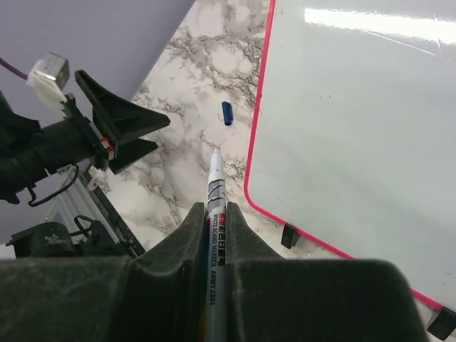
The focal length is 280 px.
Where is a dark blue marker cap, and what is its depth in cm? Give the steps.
Location: (226, 108)
Opposite edges: (226, 101), (229, 125)
Span in the image = sqrt((229 - 226)**2 + (125 - 101)**2) = 24 px
True span ~ 4.1 cm
Distance = focal length * true span / span in the image = 280 * 4.1 / 24 = 47.8 cm
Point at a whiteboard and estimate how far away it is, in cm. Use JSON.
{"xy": [352, 164], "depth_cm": 25.4}
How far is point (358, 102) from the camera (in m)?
0.240
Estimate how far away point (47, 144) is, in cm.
32.5
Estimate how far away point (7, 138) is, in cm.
28.9
